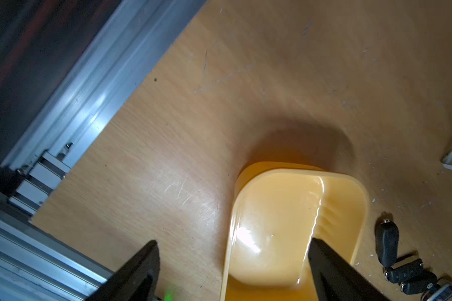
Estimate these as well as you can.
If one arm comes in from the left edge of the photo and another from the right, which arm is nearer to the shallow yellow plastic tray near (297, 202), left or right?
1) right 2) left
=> 1
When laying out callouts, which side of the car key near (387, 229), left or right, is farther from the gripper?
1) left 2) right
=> 2
